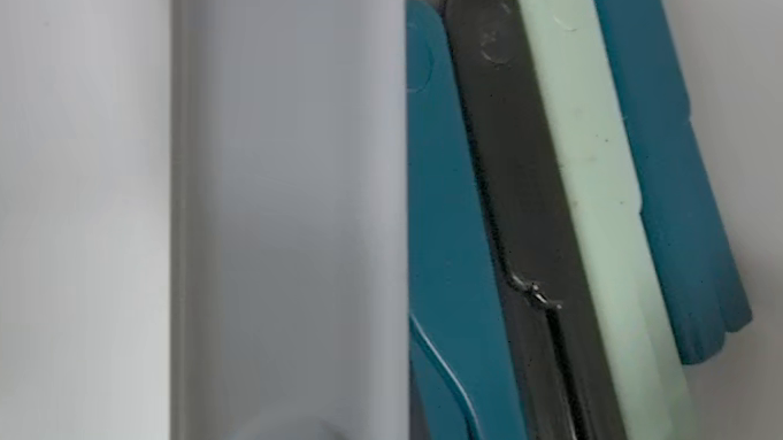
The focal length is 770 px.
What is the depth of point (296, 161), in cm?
7.1
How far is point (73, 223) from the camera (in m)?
0.157
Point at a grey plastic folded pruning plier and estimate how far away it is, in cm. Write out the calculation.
Pixel: (286, 172)
Opposite edges: (171, 391), (406, 386)
Apparent span = sqrt((406 - 171)^2 + (391 - 386)^2) = 235 px
Actual span: about 2.1 cm
Distance = focal length * actual span / apparent span = 770 * 2.1 / 235 = 6.9 cm
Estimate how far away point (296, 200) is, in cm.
7.1
